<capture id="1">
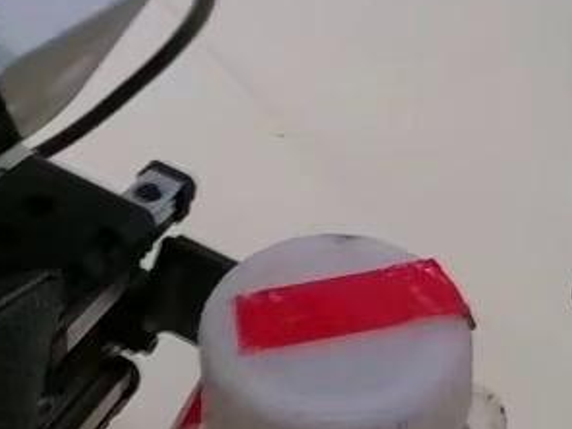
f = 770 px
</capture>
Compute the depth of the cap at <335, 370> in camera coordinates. 10.2 cm
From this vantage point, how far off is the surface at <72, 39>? 9.9 cm
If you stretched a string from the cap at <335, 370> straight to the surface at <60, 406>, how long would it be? 7.0 cm
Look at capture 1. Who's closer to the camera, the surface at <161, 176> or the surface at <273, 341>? the surface at <273, 341>
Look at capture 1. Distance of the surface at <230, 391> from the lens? 10.4 cm
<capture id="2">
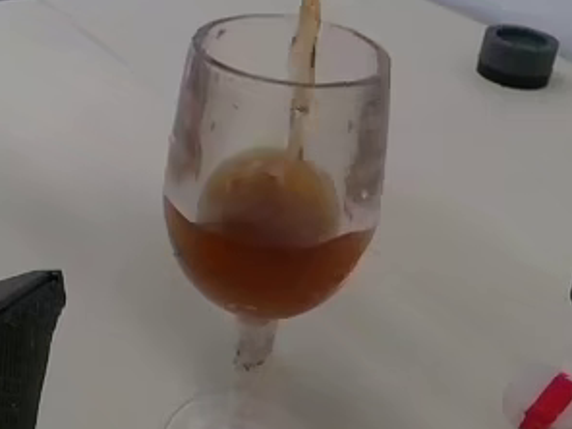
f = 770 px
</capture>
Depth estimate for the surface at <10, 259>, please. 38.3 cm
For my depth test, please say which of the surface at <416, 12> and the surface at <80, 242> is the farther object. the surface at <416, 12>
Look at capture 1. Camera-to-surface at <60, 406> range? 14.7 cm
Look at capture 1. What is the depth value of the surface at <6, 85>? 9.3 cm
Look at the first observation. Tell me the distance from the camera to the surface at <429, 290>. 11.3 cm
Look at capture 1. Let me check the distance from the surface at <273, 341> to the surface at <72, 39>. 4.9 cm
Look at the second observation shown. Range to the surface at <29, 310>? 8.9 cm
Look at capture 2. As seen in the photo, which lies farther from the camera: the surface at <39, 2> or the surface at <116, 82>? the surface at <39, 2>
